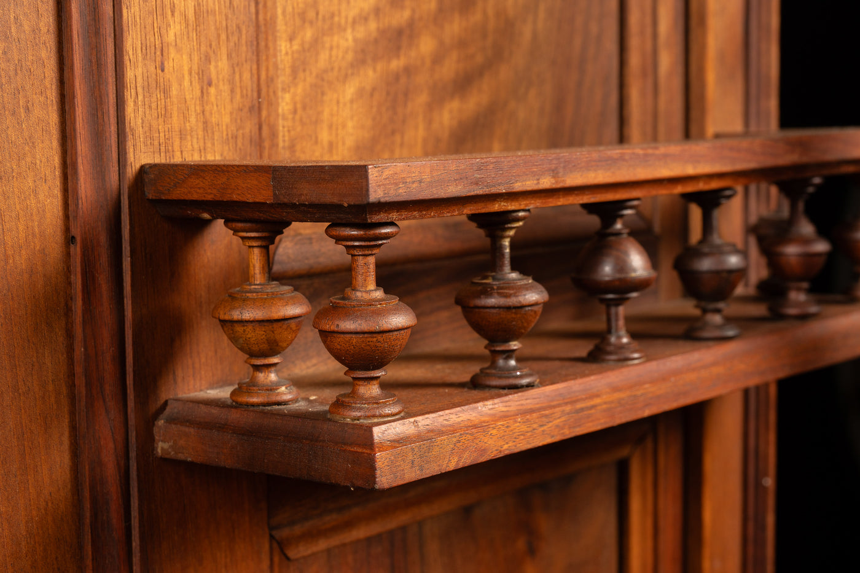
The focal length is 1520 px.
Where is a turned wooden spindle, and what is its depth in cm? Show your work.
Location: (363, 326)
Endpoints: (362, 225), (365, 419)
Size in pixels = √((365 - 362)² + (419 - 225)²) = 194 px
Real size ≈ 8.0 cm
Depth = focal length × real size / size in pixels = 1520 × 8.0 / 194 = 62.7 cm
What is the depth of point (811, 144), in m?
0.827
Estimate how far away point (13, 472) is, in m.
0.656
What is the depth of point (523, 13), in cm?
84.2
